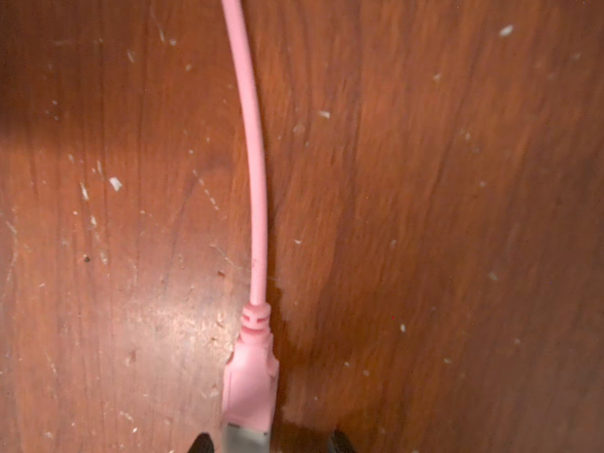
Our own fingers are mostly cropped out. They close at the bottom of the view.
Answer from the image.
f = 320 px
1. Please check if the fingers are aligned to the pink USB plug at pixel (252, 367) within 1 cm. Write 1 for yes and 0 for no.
0
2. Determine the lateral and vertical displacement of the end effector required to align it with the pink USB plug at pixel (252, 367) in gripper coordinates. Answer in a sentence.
The alignment correction needed for the pink USB plug at pixel (252, 367) in gripper coordinates is 4 mm left and 23 mm up.
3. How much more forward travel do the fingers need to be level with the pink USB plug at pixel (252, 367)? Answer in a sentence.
Along the gripper's pointing direction, the pink USB plug at pixel (252, 367) lies ahead of the fingertips by 8 mm.
